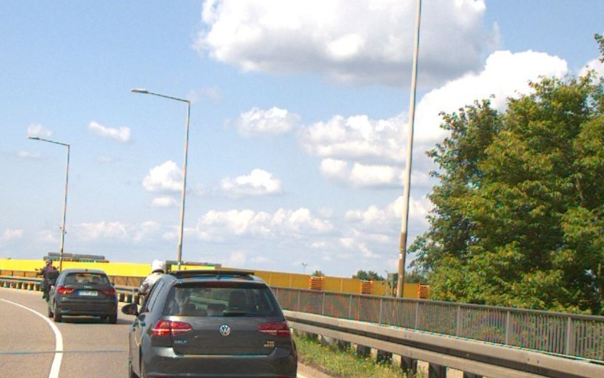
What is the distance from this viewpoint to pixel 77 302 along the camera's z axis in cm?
2994

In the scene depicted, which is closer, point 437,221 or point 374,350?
point 374,350

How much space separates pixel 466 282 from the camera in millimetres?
25828

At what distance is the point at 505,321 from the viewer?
19.9 m

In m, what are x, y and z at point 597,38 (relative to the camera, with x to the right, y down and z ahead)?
(6.19, -3.01, 25.55)

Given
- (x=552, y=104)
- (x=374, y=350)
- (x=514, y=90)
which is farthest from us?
(x=514, y=90)

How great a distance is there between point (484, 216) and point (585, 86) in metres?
3.18

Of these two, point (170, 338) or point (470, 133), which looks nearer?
point (170, 338)

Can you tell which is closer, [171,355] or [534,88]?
[171,355]

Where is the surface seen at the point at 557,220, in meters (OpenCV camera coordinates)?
(5.24, 0.63, 24.71)

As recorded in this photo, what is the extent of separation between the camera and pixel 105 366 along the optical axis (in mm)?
17742

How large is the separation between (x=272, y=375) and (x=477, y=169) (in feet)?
57.0

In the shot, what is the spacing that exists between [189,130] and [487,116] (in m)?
25.8

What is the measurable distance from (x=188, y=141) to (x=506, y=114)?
2770cm

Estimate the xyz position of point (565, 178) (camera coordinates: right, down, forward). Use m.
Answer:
(5.39, -0.18, 24.77)

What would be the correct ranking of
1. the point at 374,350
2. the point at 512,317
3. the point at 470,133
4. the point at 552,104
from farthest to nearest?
the point at 470,133 → the point at 552,104 → the point at 512,317 → the point at 374,350

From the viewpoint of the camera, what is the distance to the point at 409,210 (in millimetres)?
27051

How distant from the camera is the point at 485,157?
1085 inches

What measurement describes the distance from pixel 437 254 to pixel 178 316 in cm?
1648

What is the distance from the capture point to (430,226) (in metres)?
27.2

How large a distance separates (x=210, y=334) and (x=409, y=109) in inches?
629

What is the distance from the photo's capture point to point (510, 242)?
86.1 feet

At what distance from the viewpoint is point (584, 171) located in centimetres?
2531
